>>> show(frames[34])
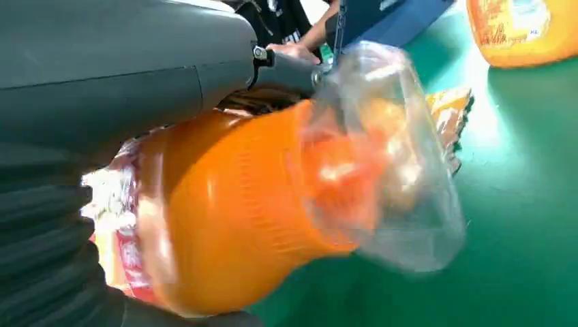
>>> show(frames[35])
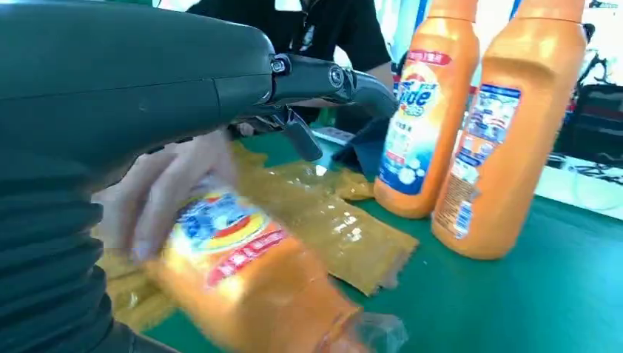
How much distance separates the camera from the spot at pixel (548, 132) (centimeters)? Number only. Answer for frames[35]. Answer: 26
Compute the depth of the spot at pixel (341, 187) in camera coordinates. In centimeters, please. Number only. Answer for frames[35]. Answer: 45
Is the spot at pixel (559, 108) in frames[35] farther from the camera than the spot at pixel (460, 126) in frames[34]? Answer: Yes.
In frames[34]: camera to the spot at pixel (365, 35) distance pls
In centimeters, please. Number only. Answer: 42
